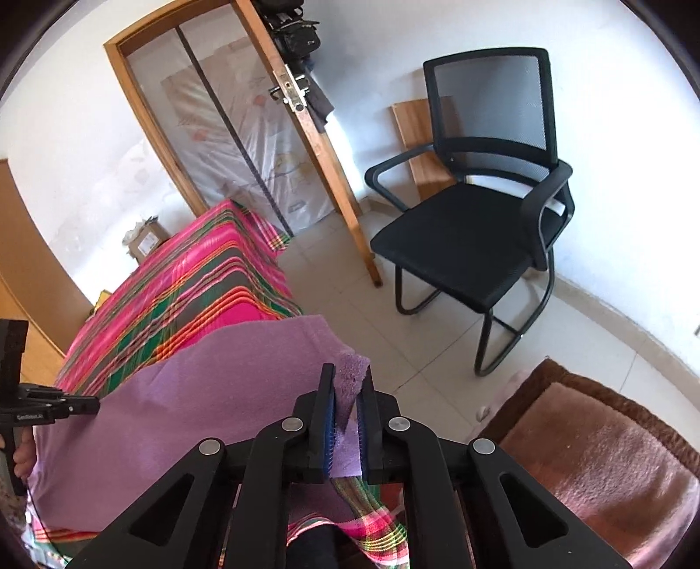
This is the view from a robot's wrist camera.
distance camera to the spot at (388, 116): 101.8cm
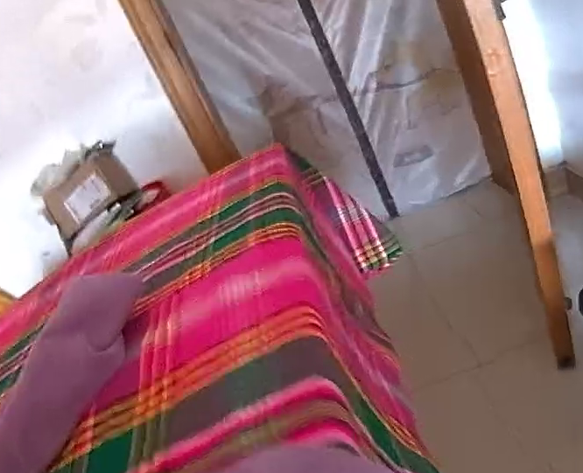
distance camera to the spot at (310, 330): 27.2cm
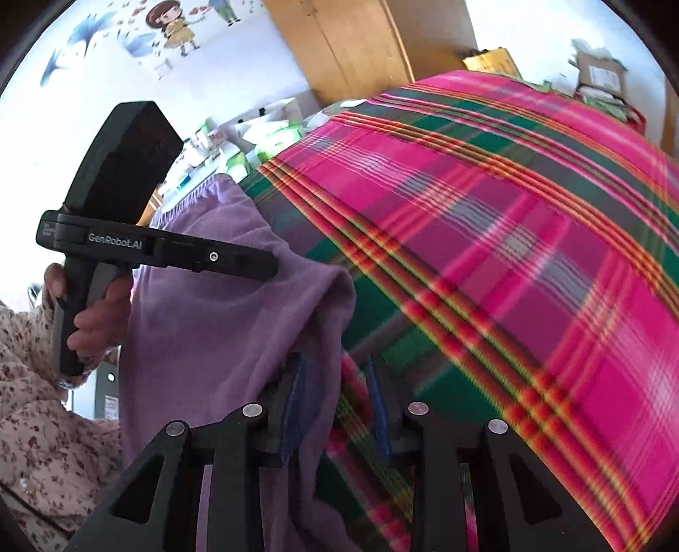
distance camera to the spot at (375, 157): 22.9cm
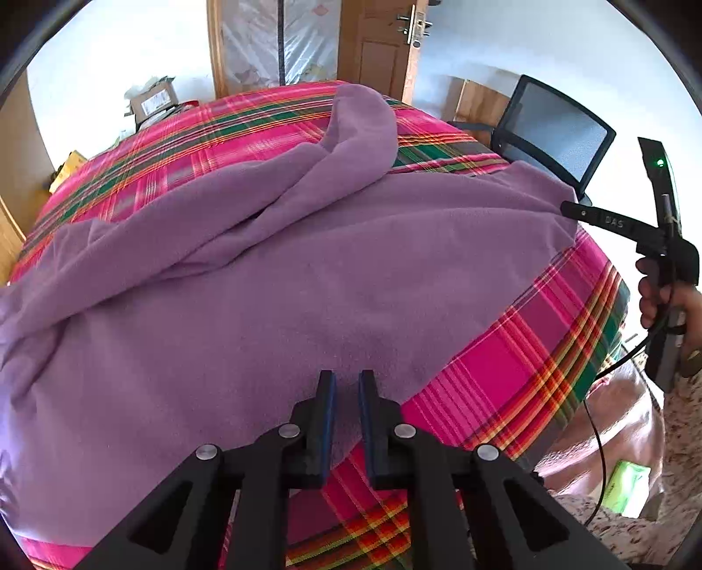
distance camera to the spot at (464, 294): 15.7cm
